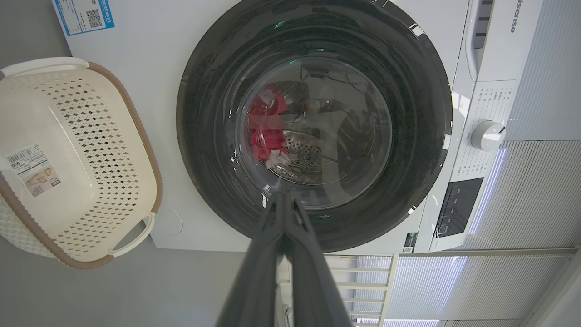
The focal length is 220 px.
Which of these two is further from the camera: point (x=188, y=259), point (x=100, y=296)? point (x=188, y=259)
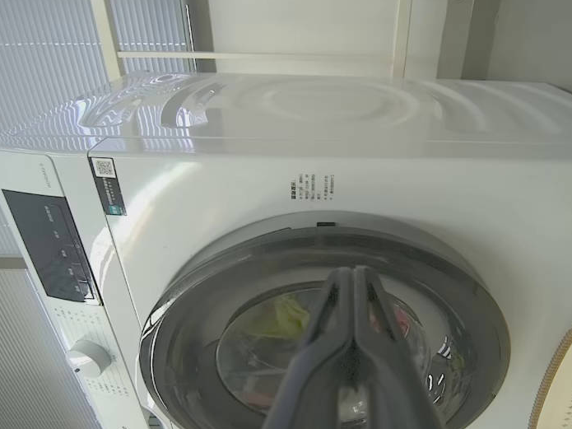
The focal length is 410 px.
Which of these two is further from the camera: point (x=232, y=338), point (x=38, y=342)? point (x=38, y=342)
